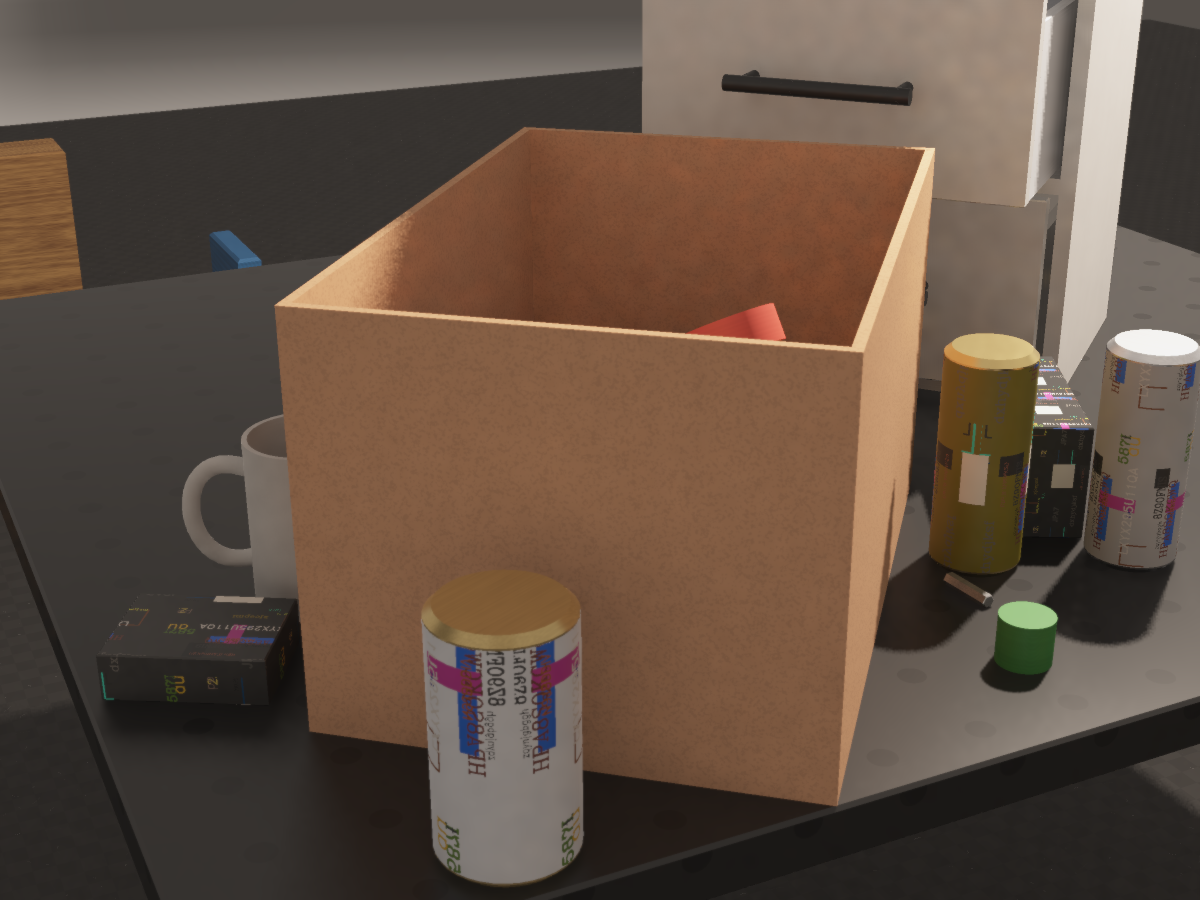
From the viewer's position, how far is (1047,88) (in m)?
1.121

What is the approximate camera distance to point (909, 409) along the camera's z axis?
1030 mm

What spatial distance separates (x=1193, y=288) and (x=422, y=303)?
0.846m

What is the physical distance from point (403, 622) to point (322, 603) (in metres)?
0.041

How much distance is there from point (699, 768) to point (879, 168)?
0.424 metres

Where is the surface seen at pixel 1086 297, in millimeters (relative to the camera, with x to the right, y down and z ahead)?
(371, -116, 1305)

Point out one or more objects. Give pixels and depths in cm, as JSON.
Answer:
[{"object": "cylinder", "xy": [1025, 637], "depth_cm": 88.2}]

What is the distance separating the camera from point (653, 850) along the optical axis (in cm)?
75.2

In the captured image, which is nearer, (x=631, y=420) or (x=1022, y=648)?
(x=631, y=420)

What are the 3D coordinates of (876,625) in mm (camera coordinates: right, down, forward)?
(150, 95, 925)

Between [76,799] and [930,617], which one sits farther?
[76,799]

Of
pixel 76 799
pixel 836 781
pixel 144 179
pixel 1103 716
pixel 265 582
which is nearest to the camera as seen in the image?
pixel 836 781

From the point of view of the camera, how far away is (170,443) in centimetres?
118.5

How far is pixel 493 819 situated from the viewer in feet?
2.329

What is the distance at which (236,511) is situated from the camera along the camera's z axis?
1081mm

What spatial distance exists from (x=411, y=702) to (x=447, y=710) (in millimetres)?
126

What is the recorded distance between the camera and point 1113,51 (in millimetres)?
1232

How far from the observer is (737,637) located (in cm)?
76.2
